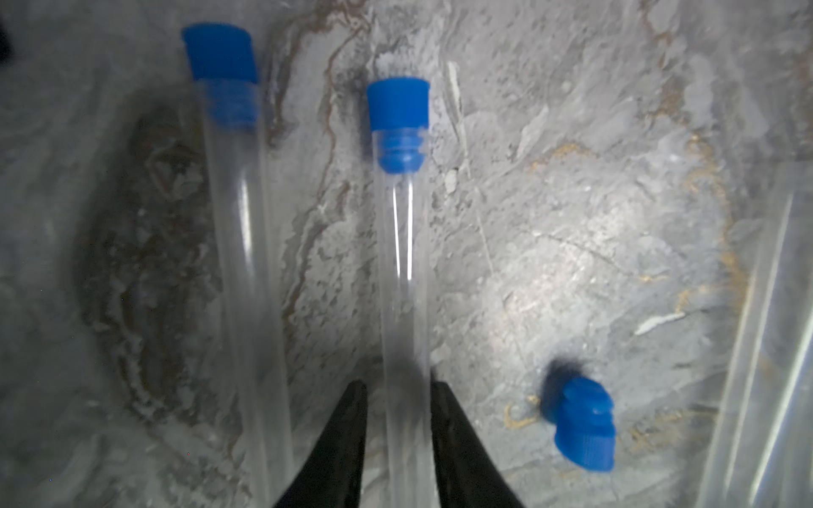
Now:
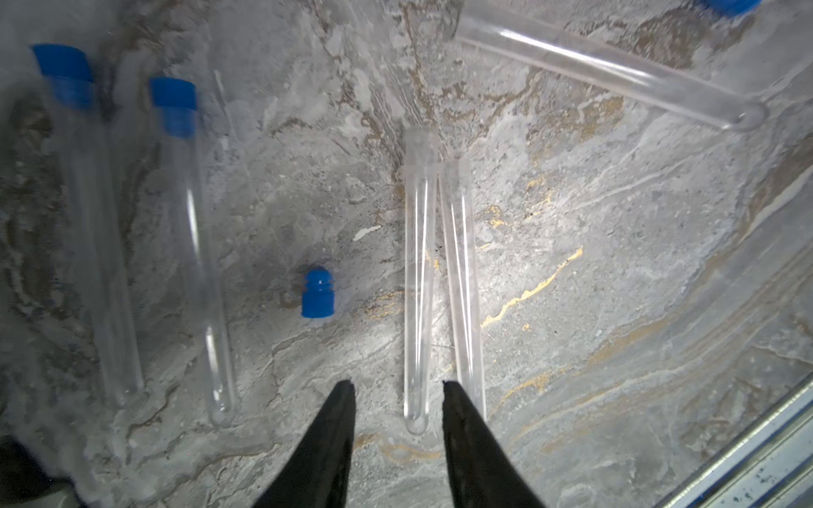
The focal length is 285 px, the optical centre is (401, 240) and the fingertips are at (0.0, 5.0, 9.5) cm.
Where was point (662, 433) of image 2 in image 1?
out of view
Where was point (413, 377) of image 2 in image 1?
out of view
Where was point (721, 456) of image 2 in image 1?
out of view
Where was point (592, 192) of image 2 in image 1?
out of view
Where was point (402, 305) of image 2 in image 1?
[697, 432]
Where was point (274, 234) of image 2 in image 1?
[509, 321]
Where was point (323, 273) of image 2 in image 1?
[599, 396]
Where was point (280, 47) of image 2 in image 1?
[566, 20]
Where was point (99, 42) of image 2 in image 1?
[268, 21]
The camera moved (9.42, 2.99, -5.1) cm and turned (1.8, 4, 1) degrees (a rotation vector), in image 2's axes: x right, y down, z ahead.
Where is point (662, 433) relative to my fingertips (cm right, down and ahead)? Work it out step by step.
Match in image 1: out of view, so can't triangulate
Depth by eye ≈ 17.0 cm
Right of the camera ≈ 15.6 cm
Down from the camera ≈ 10.8 cm
Offset = (right, down, depth) - fingertips = (15.6, 10.8, 17.0) - (0.0, 5.0, 9.5) = (15.6, 5.8, 7.5) cm
Between the fingers? no
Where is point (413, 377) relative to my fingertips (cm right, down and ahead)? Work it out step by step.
Match in image 1: out of view, so can't triangulate
Depth by eye ≈ 16.0 cm
Right of the camera ≈ 0.7 cm
Down from the camera ≈ 7.3 cm
Offset = (right, down, depth) - fingertips = (0.7, 7.3, 16.0) - (0.0, 5.0, 9.5) = (0.7, 2.3, 6.5) cm
Between the fingers? no
